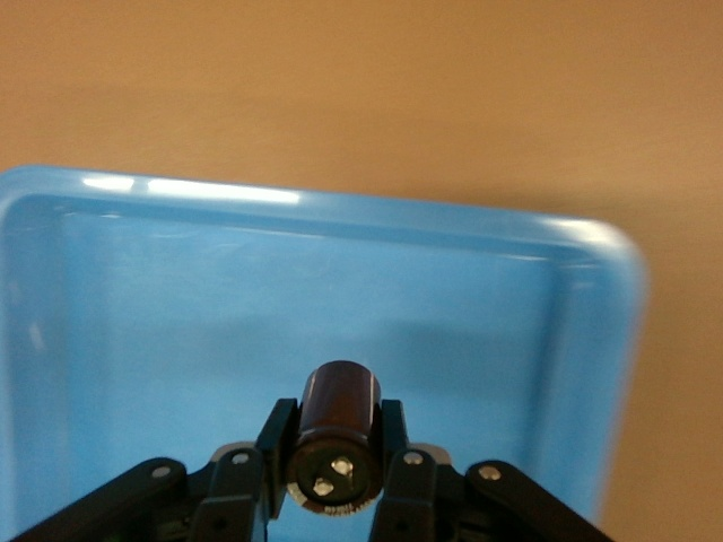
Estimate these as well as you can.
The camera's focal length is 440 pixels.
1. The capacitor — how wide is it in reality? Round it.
3 centimeters
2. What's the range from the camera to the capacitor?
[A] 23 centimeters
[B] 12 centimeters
[B] 12 centimeters
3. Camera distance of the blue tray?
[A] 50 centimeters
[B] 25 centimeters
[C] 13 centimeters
[B] 25 centimeters
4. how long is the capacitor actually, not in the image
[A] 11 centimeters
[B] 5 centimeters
[B] 5 centimeters
